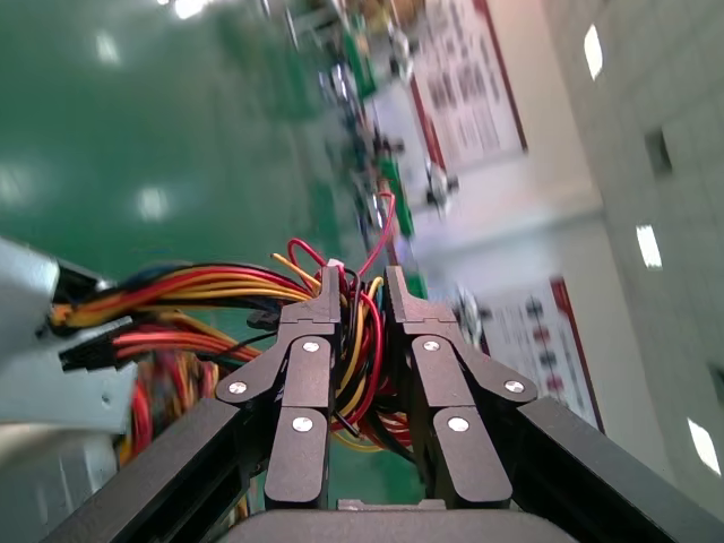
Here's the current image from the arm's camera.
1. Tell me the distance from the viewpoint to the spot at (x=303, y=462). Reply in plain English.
The distance between the camera and the spot at (x=303, y=462) comes out to 7.9 cm.
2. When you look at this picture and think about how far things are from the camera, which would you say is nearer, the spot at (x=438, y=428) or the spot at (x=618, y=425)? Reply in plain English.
Depth-wise, of the spot at (x=438, y=428) and the spot at (x=618, y=425), the nearer is the spot at (x=438, y=428).
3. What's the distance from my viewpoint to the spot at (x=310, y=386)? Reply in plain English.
The camera is separated from the spot at (x=310, y=386) by 9.9 cm.
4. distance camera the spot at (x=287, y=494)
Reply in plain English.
The distance from the camera to the spot at (x=287, y=494) is 7.3 cm.
